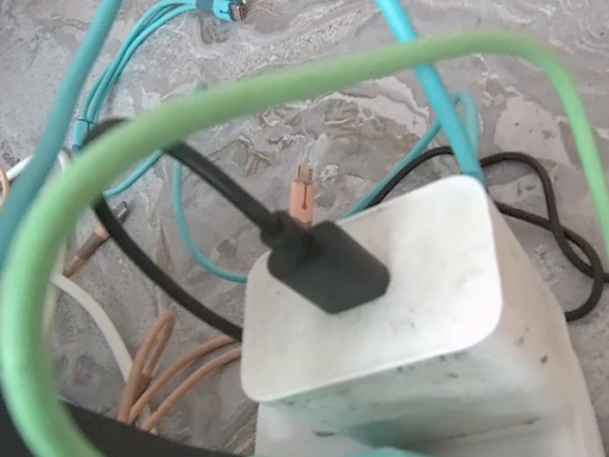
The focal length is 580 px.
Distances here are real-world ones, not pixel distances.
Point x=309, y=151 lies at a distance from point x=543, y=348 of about 0.185 meters.
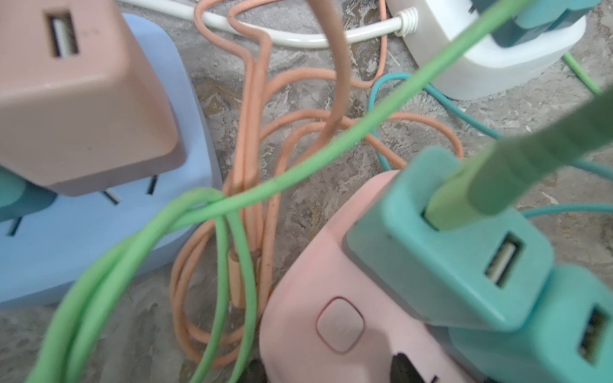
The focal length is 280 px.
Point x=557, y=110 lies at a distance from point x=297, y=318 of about 0.203 meters.
